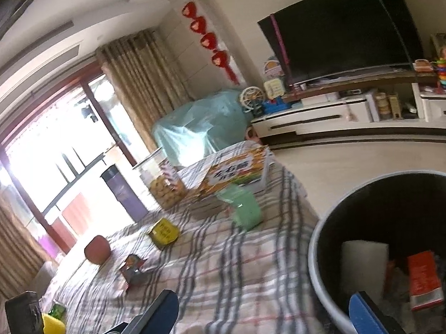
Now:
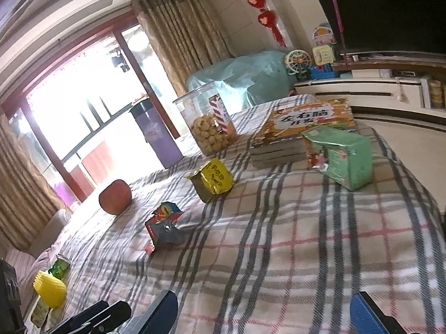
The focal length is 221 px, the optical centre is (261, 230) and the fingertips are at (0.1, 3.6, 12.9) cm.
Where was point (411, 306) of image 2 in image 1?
[269, 304]
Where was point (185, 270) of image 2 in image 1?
[148, 298]
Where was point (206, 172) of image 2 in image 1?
[157, 229]
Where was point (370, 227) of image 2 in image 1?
[249, 255]
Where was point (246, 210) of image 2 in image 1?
[184, 254]
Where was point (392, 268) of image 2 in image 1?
[263, 281]
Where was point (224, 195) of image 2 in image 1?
[172, 244]
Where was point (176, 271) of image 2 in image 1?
[143, 300]
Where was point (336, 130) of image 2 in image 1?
[235, 187]
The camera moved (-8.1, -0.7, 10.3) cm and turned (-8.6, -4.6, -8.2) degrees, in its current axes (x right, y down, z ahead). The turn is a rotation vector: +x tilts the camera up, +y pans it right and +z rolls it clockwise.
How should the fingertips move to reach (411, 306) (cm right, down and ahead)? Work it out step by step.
Match in image 1: (269, 304)
Lens distortion: too large to triangulate
Depth ≈ 11.3 cm
Right of the camera ≈ 9.8 cm
Down from the camera ≈ 5.0 cm
Offset = (right, down, depth) - fingertips = (9.8, 5.0, 11.3) - (0.1, 3.6, 12.9) = (9.7, 1.4, -1.6) cm
Would closing now pinch that exact spot? no
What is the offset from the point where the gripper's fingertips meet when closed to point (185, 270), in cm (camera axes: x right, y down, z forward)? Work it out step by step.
Match in image 1: (148, 298)
Lens distortion: too large to triangulate
Depth ≈ 22.5 cm
Right of the camera ≈ -8.2 cm
Down from the camera ≈ 4.3 cm
Offset = (right, down, depth) - fingertips = (-8.2, 4.3, 22.5) - (0.1, 3.6, 12.9) = (-8.3, 0.7, 9.6) cm
Would closing now pinch that exact spot? no
